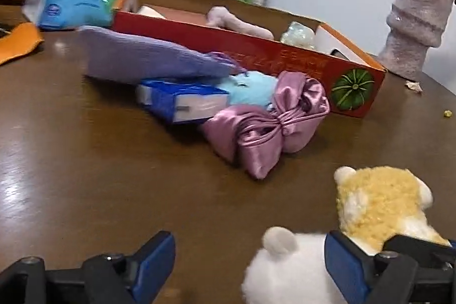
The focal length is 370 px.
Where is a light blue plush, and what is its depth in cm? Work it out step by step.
Location: (251, 88)
Edge pixels: (216, 85), (274, 90)
Size in the image = √((274 - 216)² + (90 - 85)²) = 58 px
True size ≈ 5.3 cm
Distance = focal length · true size / size in the image = 370 · 5.3 / 58 = 33.8 cm
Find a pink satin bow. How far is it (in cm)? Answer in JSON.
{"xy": [268, 126], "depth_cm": 30.1}
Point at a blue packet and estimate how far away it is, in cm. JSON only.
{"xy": [182, 103], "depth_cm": 28.5}
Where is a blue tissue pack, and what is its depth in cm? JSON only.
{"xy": [68, 2], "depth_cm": 43.8}
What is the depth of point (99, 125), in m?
0.292
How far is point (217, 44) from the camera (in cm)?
37.9
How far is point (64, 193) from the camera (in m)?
0.217
